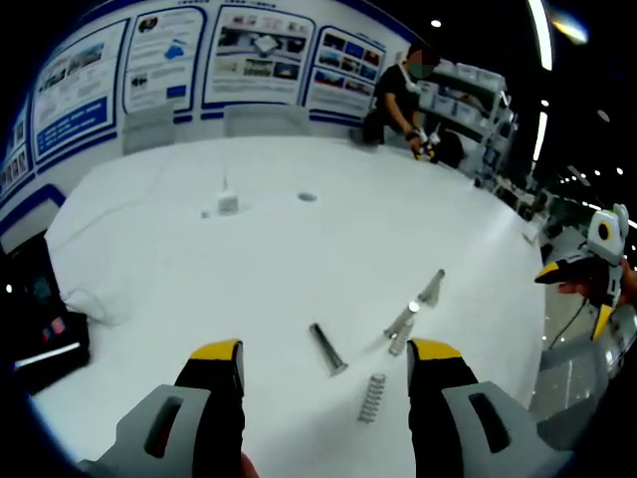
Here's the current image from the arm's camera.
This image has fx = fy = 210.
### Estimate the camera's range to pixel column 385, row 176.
Approximately 679 millimeters.

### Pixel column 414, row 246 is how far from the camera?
Roughly 381 millimeters from the viewpoint.

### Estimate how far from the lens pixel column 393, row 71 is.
Its depth is about 1055 millimeters.

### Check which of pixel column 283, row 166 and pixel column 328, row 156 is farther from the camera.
Pixel column 328, row 156.

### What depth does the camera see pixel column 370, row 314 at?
Approximately 245 millimeters.

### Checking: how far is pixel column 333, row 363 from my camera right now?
Estimated at 181 millimeters.

